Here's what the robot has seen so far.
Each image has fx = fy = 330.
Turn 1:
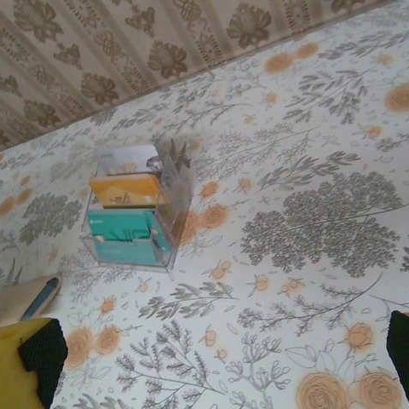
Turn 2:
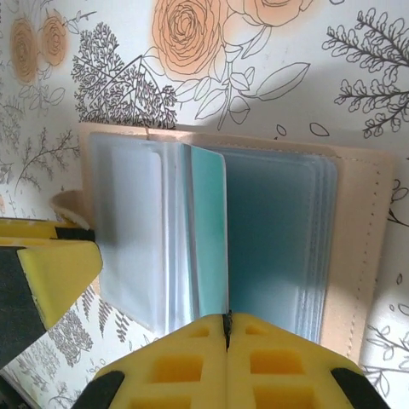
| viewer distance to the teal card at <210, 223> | 13.0 centimetres. |
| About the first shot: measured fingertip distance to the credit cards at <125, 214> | 28.4 centimetres. |
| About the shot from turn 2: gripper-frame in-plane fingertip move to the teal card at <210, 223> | Left 0.6 centimetres, up 1.0 centimetres. |
